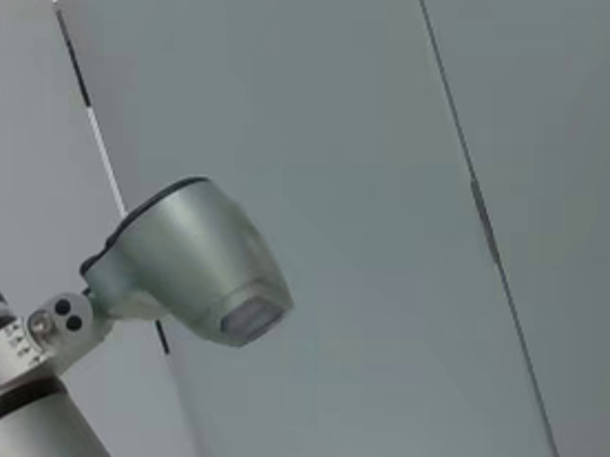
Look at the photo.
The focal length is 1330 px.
In camera coordinates, point (299, 80) has a depth of 33 inches.
The distance between the lens and point (202, 420) is 41 inches.
Between point (197, 431) and point (476, 179), the one more in the foreground is point (476, 179).
As far as I can tell, point (529, 376) is 29 inches from the camera.
The vector from point (197, 431) to point (405, 268) has a length of 13 inches.
